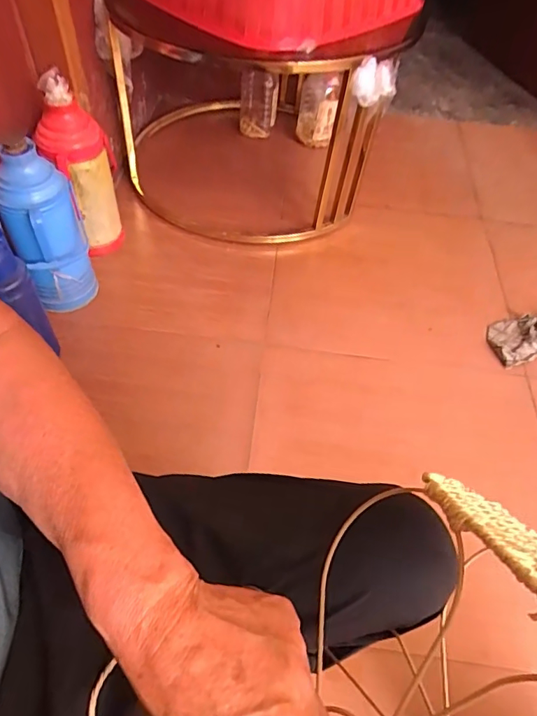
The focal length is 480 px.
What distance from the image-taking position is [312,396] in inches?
41.46

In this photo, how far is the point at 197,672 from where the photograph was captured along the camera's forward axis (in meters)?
0.242

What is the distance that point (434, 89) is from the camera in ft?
6.819

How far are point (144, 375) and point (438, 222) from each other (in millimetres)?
924

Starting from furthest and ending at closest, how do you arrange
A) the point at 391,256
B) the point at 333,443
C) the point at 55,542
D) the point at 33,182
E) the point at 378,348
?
the point at 391,256 → the point at 378,348 → the point at 333,443 → the point at 33,182 → the point at 55,542

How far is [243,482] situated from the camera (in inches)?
17.19

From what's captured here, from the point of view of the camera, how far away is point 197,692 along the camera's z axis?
238mm

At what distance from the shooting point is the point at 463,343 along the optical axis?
1151 mm

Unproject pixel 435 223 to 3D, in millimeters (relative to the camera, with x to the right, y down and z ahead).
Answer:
(460, -371, 1395)

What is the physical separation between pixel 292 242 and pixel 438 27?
4.140 ft

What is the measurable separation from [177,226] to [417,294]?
0.642 m

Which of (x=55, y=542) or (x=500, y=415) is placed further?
(x=500, y=415)

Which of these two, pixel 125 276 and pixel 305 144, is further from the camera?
pixel 305 144

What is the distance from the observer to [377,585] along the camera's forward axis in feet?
1.224

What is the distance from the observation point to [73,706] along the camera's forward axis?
320mm

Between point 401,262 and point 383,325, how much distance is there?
0.206m

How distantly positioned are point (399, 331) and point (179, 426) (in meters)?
0.560

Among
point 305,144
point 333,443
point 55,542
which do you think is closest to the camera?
point 55,542

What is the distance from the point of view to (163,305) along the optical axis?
1159 mm

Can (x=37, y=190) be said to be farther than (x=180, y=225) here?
No

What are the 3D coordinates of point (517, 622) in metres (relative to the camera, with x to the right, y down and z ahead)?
(0.389, 0.415, 0.764)

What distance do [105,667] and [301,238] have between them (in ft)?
3.779

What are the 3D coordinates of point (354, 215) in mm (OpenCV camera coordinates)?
(237, -395, 1391)
